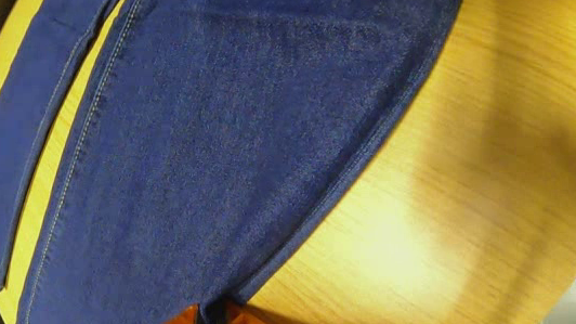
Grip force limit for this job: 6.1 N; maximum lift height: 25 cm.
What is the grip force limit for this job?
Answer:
6.1 N
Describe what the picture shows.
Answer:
A close view of a dark blue denim item with visible stitching lying on a shiny, light wooden surface, with part of an orange gripper at the bottom.
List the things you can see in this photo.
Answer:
Dark blue denim fabric, a wooden surface, and orange tips at the bottom edge.
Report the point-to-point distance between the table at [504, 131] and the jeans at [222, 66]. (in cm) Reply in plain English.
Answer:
Roughly 13cm.
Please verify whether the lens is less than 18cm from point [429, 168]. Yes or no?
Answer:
Yes
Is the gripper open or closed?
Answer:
It looks closed on the fabric.
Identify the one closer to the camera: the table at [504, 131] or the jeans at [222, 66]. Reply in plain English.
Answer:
The table, by the look of it.
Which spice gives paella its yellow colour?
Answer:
Saffron
